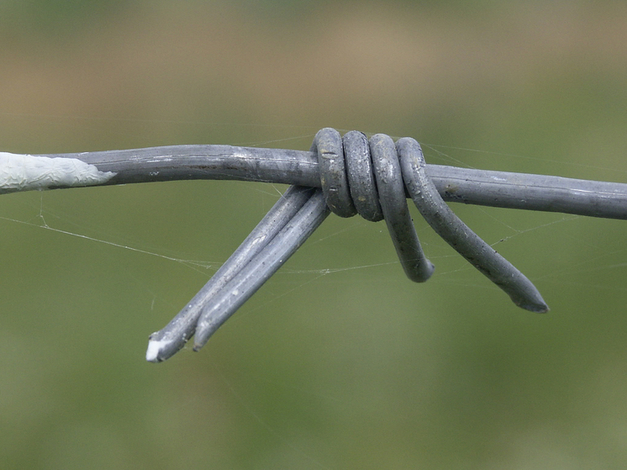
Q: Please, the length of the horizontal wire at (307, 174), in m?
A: roughly 0.048 metres
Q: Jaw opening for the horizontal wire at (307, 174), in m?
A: roughly 0.002 metres
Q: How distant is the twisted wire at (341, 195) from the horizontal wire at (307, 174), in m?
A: roughly 0.003 metres
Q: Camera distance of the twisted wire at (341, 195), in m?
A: roughly 0.054 metres
